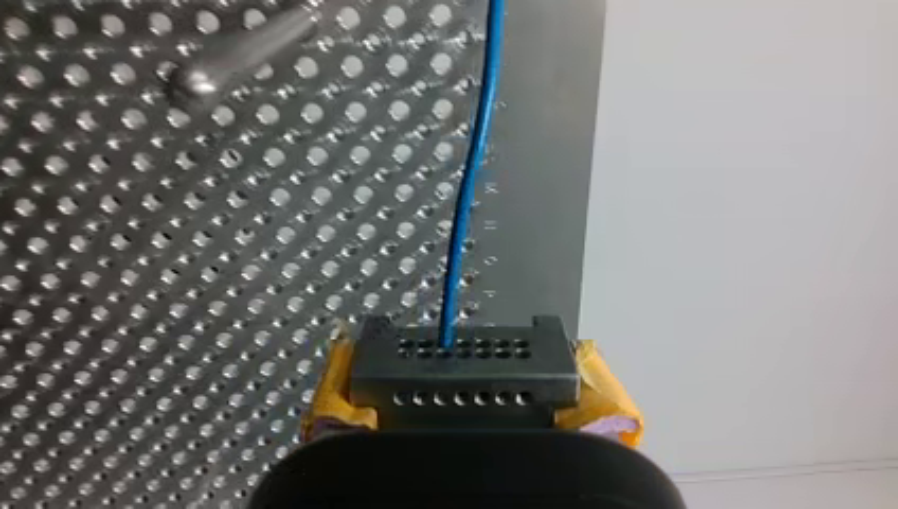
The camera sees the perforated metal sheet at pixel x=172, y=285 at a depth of 13 inches.
